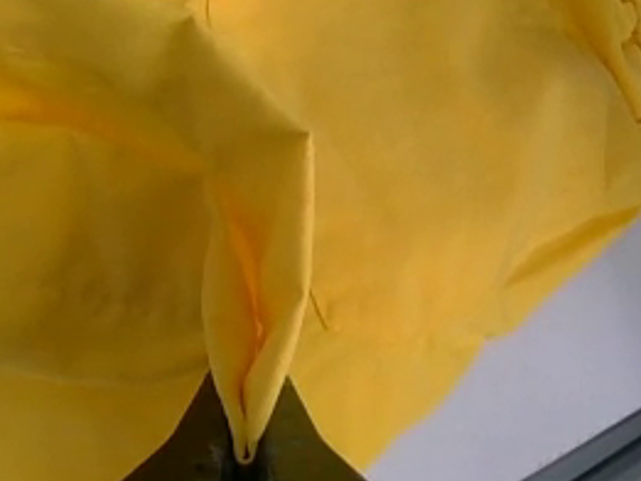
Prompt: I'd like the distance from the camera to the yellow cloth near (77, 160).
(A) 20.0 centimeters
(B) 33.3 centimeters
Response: A

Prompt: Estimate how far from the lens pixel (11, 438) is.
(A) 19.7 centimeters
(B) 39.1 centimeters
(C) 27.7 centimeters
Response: A

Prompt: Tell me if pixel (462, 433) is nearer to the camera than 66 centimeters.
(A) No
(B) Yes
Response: B

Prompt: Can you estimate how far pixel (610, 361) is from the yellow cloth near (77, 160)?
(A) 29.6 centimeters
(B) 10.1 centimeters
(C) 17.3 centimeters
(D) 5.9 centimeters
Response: A

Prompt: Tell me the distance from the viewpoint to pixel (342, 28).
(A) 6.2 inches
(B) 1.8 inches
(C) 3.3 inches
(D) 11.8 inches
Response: D

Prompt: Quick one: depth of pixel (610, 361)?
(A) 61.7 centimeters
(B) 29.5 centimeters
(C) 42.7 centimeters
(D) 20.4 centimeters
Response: C

